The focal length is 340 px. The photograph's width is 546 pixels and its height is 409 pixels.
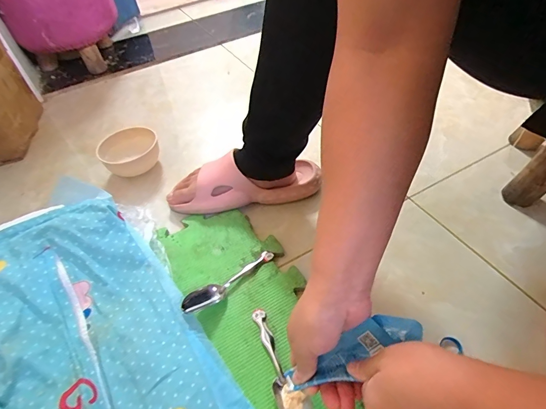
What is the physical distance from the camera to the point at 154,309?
41.6 cm

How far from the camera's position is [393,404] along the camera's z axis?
237 mm

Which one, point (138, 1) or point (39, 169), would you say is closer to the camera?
point (39, 169)

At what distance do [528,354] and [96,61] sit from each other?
1.147 m

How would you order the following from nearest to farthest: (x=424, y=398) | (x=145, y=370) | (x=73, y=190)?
(x=424, y=398)
(x=145, y=370)
(x=73, y=190)

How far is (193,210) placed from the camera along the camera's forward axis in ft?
1.828

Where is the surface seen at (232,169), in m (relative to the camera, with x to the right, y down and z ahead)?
(-0.064, -0.056, 0.540)

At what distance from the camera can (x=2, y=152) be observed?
71.9 cm

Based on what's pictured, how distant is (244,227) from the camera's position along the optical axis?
1.731 ft

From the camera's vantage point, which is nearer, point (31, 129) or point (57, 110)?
point (31, 129)

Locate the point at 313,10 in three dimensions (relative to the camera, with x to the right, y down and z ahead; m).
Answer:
(0.047, -0.228, 0.398)

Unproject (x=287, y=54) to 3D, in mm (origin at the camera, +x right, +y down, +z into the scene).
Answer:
(18, -189, 425)

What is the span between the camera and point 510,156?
59.5 centimetres

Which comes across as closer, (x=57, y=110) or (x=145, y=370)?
(x=145, y=370)

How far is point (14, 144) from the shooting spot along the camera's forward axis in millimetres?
730

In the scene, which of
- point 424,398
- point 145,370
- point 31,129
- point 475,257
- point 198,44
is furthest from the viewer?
point 198,44

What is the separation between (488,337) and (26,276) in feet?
1.870

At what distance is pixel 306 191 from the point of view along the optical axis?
56.1cm

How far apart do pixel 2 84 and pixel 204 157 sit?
44.5 centimetres

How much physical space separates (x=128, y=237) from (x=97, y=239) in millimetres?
41

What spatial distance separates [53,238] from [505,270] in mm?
619

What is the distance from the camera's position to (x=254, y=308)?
0.438 m

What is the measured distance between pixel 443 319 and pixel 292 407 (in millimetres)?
215
